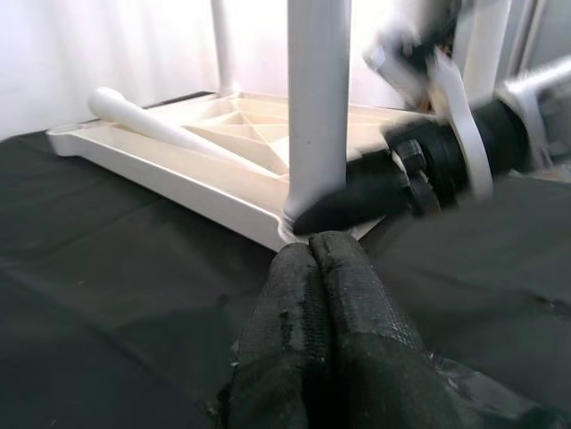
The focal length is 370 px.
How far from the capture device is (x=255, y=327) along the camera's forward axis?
65mm

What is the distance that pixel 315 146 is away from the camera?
0.211m

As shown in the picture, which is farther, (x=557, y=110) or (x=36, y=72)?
(x=36, y=72)

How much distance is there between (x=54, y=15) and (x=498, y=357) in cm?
74.8

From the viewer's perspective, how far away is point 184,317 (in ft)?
0.735

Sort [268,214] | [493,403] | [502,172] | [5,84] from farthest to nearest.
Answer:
[5,84] > [268,214] > [502,172] > [493,403]

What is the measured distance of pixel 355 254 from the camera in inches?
3.24

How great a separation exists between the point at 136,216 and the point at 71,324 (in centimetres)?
14.4

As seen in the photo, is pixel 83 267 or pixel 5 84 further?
pixel 5 84

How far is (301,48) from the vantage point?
7.58 inches

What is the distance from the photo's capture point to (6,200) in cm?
39.5

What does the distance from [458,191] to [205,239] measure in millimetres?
198

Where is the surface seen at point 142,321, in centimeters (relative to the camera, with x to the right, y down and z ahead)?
(-9.1, 6.6, 22.3)

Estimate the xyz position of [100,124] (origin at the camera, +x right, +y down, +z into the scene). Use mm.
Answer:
(-267, -126, 510)

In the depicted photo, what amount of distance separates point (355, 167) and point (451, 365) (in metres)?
0.121

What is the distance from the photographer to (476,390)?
174 millimetres

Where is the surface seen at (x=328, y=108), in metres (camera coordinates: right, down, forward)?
(0.021, -0.059, 0.202)

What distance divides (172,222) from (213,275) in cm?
9.8

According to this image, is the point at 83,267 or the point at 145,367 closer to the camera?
the point at 145,367

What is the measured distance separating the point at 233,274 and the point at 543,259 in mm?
231

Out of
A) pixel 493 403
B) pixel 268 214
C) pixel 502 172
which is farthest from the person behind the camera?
pixel 268 214

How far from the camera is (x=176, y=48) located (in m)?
0.762

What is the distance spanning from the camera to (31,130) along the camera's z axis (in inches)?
24.07
